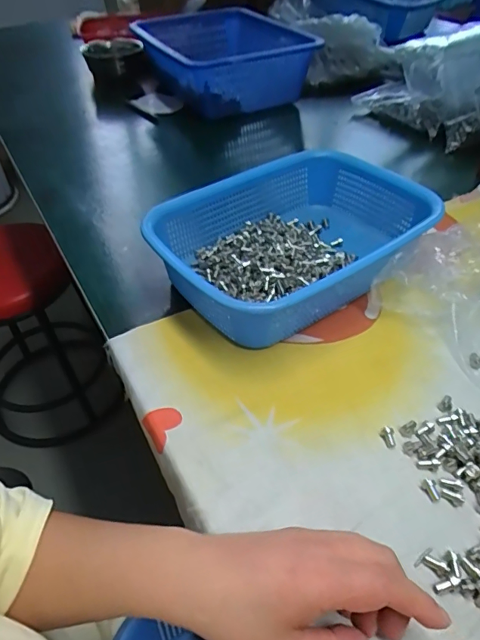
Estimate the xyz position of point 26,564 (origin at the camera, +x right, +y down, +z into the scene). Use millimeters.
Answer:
(-136, 156, 290)

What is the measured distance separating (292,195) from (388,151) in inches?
14.00

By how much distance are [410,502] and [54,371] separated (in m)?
1.241

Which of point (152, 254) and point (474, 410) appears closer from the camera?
point (474, 410)

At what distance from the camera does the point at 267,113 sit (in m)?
0.841

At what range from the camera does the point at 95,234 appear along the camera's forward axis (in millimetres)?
588

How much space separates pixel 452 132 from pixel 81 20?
991mm

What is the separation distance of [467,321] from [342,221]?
0.644 ft

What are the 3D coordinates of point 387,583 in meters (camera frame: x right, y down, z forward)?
(0.077, 0.137, 0.233)

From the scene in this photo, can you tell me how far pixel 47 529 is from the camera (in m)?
0.309

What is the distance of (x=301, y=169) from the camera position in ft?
1.867

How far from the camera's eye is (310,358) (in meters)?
0.422

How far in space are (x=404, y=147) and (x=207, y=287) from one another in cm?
59.5

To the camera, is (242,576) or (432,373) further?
(432,373)

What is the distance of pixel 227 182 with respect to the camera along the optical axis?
0.523 metres

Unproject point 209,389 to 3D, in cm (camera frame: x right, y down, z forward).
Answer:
(-2.7, 6.2, 40.3)

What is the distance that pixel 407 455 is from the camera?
346mm

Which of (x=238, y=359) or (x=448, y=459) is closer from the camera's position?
(x=448, y=459)

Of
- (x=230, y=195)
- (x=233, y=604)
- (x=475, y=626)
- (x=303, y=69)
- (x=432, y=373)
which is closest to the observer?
(x=233, y=604)

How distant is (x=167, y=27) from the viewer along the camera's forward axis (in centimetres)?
96.2

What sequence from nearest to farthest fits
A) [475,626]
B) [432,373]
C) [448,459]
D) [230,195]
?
[475,626] → [448,459] → [432,373] → [230,195]

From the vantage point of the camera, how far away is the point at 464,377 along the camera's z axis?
1.308ft

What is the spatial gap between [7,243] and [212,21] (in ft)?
2.194
